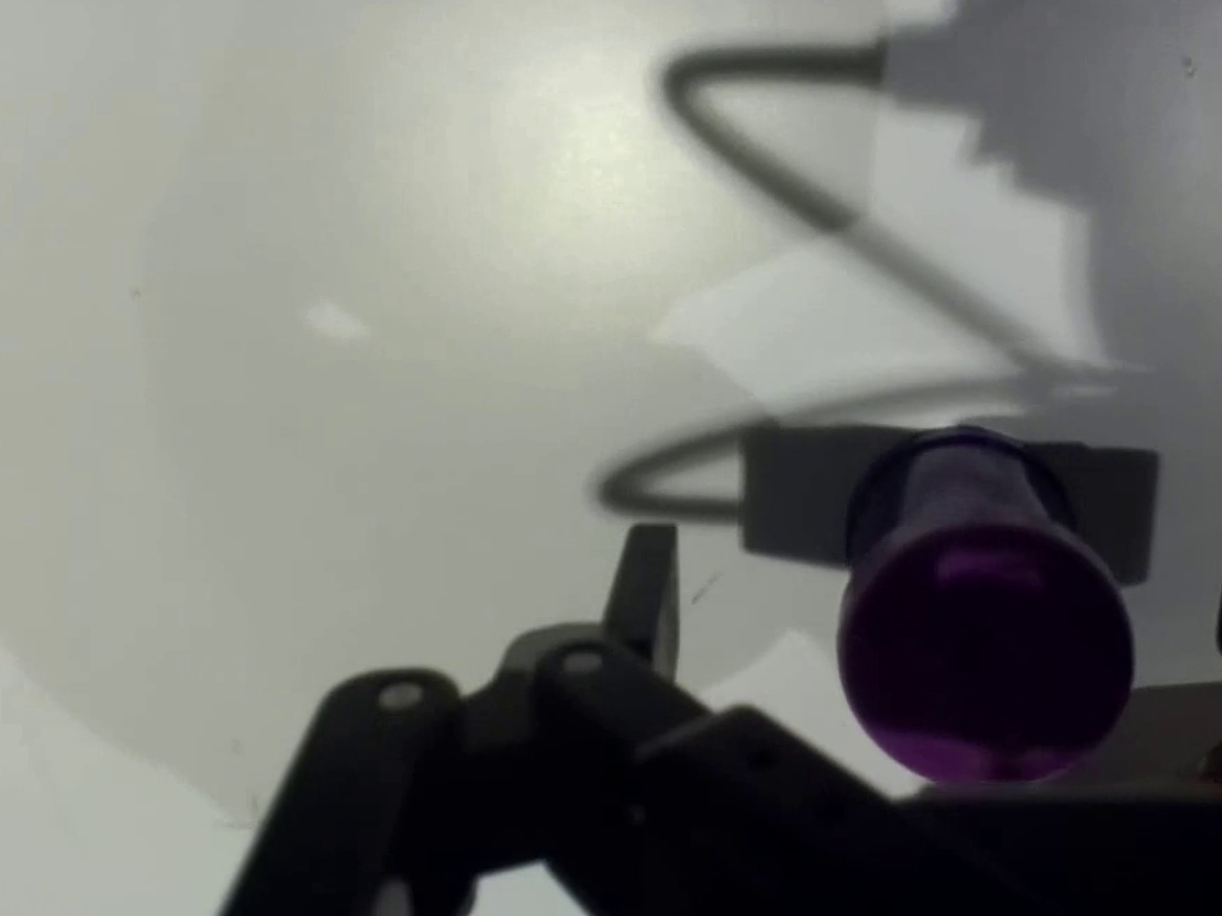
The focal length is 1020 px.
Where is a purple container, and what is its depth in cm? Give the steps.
Position in the image: (983, 619)
Edges: (843, 605), (1122, 605)
Size in the image = 1122 - 843 = 279 px
Physical size ≈ 4.2 cm
Depth = focal length * physical size / size in the image = 1020 * 4.2 / 279 = 15.4 cm
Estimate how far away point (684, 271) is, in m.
0.203
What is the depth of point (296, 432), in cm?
22.2
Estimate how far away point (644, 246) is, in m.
0.203
